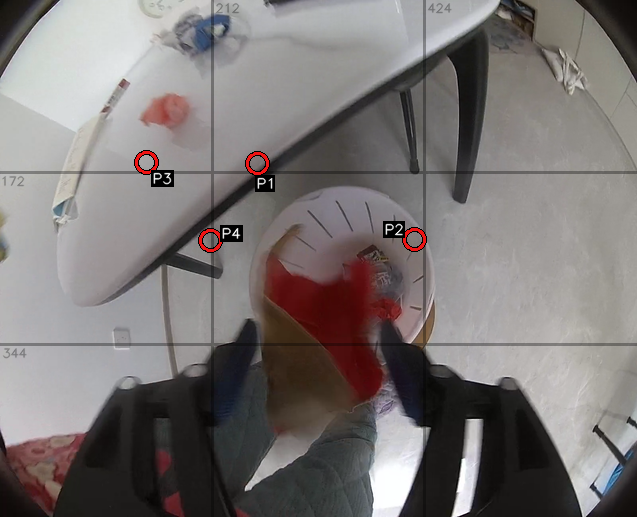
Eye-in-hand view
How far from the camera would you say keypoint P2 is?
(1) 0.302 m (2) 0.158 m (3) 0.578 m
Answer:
1
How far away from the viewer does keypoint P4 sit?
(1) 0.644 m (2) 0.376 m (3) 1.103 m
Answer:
3
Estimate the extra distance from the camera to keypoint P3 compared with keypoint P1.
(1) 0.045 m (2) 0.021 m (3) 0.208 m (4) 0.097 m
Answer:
1
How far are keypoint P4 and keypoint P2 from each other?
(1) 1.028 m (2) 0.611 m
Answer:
1
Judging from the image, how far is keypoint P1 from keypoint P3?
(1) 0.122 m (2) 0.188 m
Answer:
1
